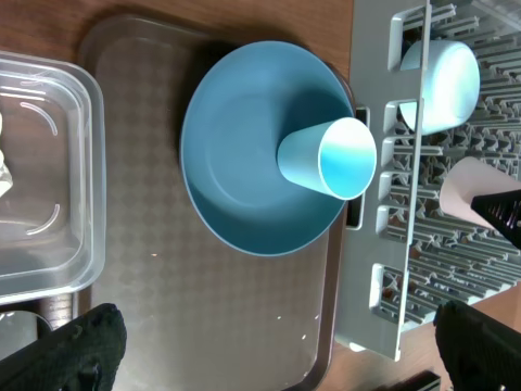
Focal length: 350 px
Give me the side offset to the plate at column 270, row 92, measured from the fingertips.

0.6 cm left

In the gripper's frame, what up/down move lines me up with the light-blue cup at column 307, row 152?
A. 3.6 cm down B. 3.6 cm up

A

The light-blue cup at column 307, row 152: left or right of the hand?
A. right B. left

A

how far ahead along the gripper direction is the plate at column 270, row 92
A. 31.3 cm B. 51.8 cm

A

